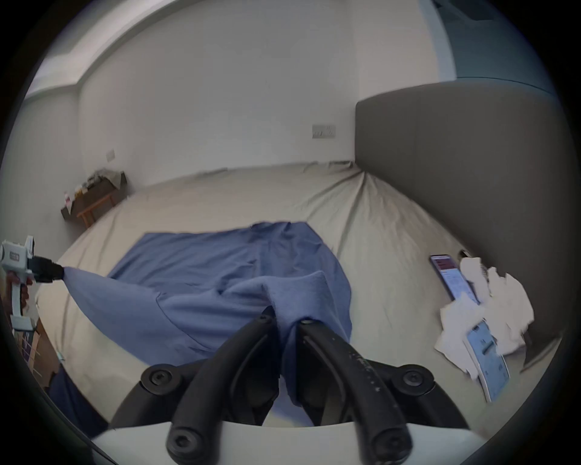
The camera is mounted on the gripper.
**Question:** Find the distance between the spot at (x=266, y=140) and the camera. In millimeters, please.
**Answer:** roughly 1173 millimeters

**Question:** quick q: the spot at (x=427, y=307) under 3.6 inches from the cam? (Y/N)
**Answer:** N

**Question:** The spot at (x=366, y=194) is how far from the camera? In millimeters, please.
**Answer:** roughly 674 millimeters

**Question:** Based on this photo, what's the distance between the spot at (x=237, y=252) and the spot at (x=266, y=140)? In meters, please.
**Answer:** roughly 1.084 meters

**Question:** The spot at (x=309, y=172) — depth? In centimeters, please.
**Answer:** roughly 100.8 centimeters

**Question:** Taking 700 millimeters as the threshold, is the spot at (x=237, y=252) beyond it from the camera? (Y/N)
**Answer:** N

